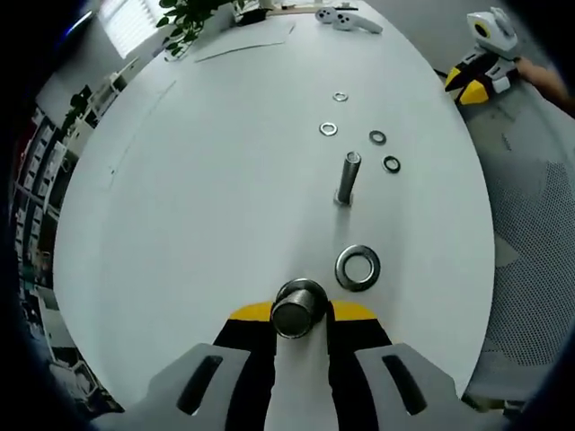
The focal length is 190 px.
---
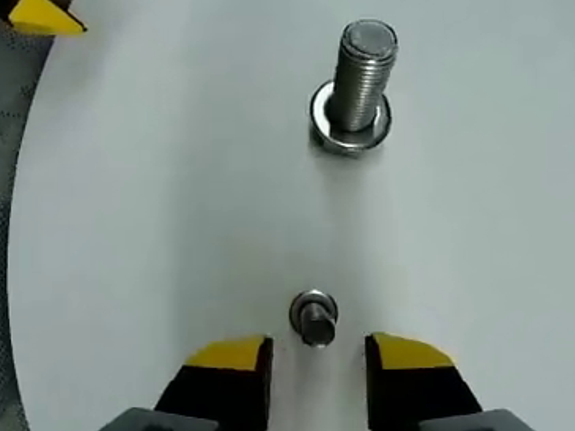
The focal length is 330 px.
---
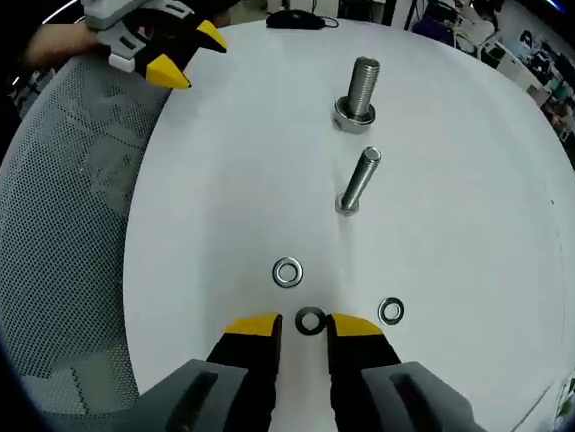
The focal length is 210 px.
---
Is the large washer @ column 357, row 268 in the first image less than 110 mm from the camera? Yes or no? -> no
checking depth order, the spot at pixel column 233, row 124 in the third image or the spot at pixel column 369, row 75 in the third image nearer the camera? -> The spot at pixel column 369, row 75 in the third image, I think.
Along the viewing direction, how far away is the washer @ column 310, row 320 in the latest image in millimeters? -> About 122 mm.
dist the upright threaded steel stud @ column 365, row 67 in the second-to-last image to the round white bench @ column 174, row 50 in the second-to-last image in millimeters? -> The distance is about 134 mm.
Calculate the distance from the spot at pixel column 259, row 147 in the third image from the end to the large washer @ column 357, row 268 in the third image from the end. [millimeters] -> 151 mm or so.
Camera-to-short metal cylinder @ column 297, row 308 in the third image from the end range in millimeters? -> The camera is 76 mm from the short metal cylinder @ column 297, row 308 in the third image from the end.
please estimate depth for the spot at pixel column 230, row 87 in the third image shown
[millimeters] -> That's 210 mm.
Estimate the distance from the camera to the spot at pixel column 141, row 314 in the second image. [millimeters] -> About 147 mm from the camera.
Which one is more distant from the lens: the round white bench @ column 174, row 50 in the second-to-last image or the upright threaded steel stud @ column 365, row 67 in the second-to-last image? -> The round white bench, by depth.
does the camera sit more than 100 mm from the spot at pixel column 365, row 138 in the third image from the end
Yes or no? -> yes
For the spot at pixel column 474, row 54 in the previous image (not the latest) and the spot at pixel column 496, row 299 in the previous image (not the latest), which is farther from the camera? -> The spot at pixel column 474, row 54 in the previous image (not the latest) is further.
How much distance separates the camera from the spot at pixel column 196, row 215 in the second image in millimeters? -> Its depth is about 156 mm.
